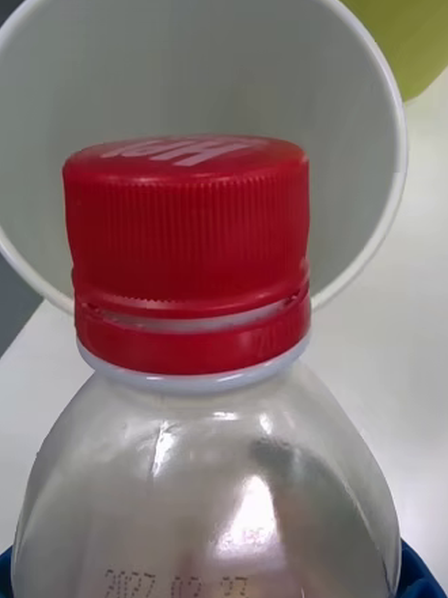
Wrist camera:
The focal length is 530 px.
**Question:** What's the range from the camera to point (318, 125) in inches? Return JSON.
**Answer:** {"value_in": 13.4}

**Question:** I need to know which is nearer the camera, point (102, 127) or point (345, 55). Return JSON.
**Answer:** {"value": "point (345, 55)"}

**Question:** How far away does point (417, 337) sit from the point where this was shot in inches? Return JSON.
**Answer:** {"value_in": 18.8}

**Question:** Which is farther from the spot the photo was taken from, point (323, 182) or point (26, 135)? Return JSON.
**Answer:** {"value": "point (323, 182)"}

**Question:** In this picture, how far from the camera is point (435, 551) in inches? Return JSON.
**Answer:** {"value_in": 16.8}

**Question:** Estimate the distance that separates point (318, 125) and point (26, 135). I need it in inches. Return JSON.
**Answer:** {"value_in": 6.8}

